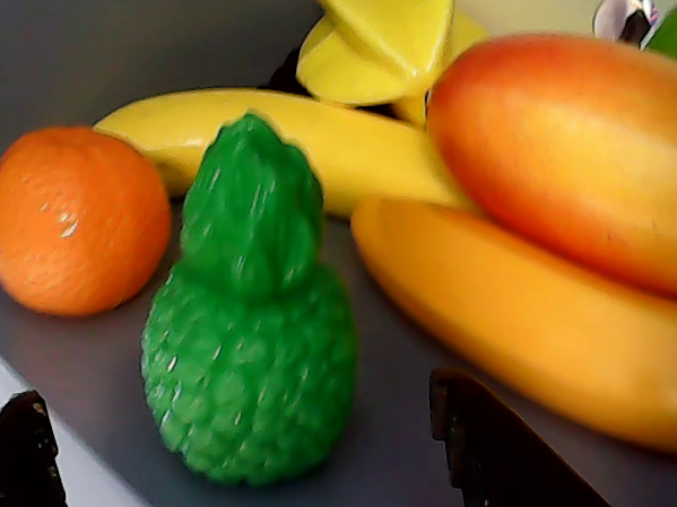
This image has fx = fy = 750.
Between point (526, 303) and the green pineapple at (250, 344), which is nearer the lens?
Answer:
The green pineapple at (250, 344)
Out of point (521, 215) and point (373, 246), which one is the farther away?
Answer:
Point (373, 246)
What's the as-the-crow-flies distance from point (521, 215) to the green pineapple at (250, 344)? Roughly is fine. Write numbers in words.
Answer:
Seventy-five millimetres
quick check: point (626, 23) or point (87, 313) closer to cam?
Answer:
Point (87, 313)
Say the depth of point (382, 312). Roughly is fine. Write numbers in words.
Answer:
One hundred ninety-eight millimetres
